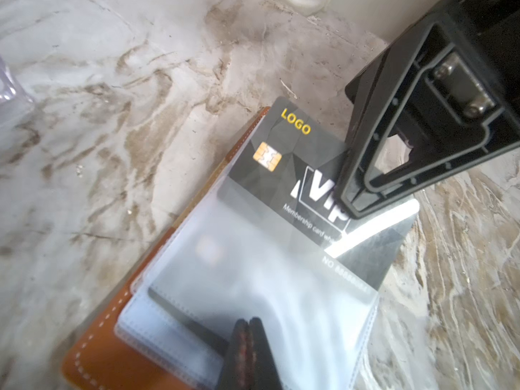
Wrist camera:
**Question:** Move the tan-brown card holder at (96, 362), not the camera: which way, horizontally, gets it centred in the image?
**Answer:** Right

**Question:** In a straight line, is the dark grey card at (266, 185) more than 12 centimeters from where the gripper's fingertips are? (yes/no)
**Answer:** No

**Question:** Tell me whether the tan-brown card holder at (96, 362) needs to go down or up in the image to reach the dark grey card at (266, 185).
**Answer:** Up

